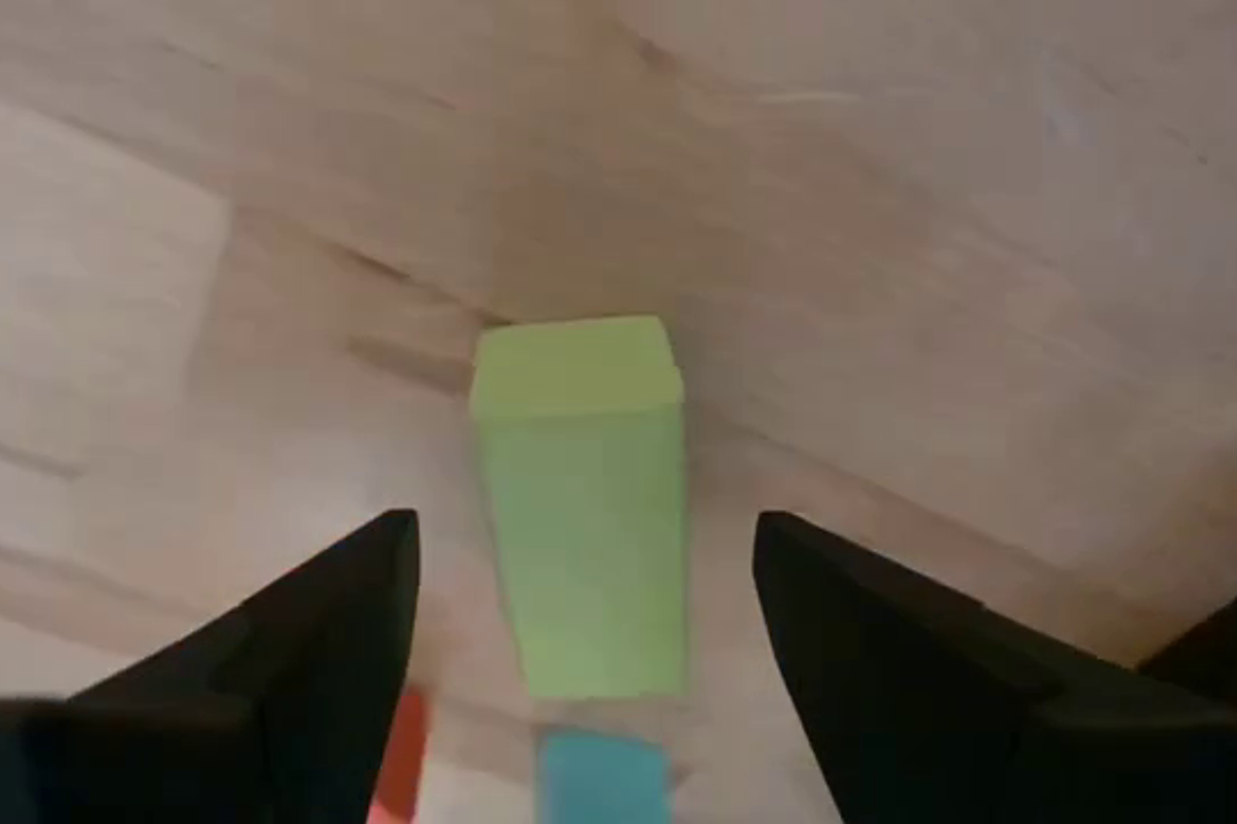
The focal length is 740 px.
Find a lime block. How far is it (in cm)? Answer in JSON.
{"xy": [582, 504], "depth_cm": 10.8}
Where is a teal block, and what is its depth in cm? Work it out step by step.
Pixel: (596, 774)
Edges: (537, 775), (672, 775)
Size in pixels = 672 - 537 = 135 px
True size ≈ 3.2 cm
Distance = focal length × true size / size in pixels = 740 × 3.2 / 135 = 17.5 cm
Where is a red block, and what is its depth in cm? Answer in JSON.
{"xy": [406, 745], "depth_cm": 16.3}
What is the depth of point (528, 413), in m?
0.101
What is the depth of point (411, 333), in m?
0.127
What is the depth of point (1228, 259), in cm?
11.4
